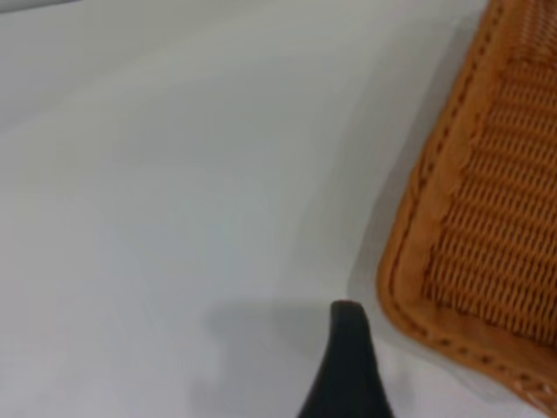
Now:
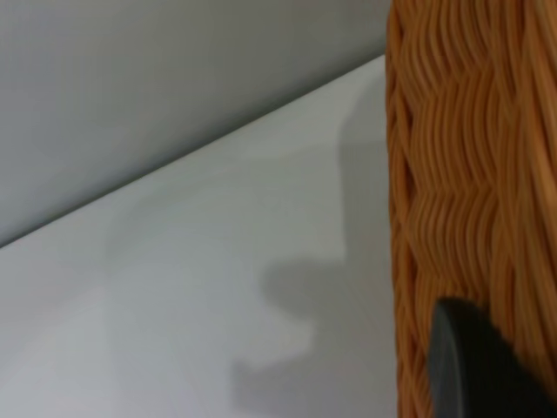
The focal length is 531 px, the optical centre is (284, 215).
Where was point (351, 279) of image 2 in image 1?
[384, 75]
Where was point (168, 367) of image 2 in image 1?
[245, 96]
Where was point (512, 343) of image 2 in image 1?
on the gripper
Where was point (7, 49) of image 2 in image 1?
out of view
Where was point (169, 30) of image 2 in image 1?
out of view
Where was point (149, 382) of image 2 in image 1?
[230, 102]
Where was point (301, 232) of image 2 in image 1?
[360, 37]
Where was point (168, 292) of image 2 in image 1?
[258, 50]
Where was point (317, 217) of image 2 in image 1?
[373, 30]
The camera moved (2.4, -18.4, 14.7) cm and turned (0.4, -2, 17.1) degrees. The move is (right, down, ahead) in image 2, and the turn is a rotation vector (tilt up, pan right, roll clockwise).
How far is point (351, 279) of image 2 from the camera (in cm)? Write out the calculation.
In image 1: (384, 75)
Lens distortion: small
Corrected for the turn = (384, 75) rotated by (-0.4, 2, -17.1) degrees = (357, 52)
Parallax in y = 52 - 279 = -227 px
Pixels from centre = 52 - 215 = -163 px
Depth = (focal length × move down - pixels from centre × move ahead) / parallax = (531 × (-18.4) - (-163) × 14.7) / (-227) = (-9770.4 - (-2396.1)) / (-227) = -7374.3 / (-227) = 32.5 cm
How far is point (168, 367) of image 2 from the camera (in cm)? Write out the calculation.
In image 1: (245, 96)
Lens distortion: small
Corrected for the turn = (245, 96) rotated by (-0.4, 2, -17.1) degrees = (231, 114)
Parallax in y = 114 - 367 = -253 px
Pixels from centre = 114 - 215 = -101 px
Depth = (focal length × move down - pixels from centre × move ahead) / parallax = (531 × (-18.4) - (-101) × 14.7) / (-253) = (-9770.4 - (-1484.7)) / (-253) = -8285.7 / (-253) = 32.7 cm
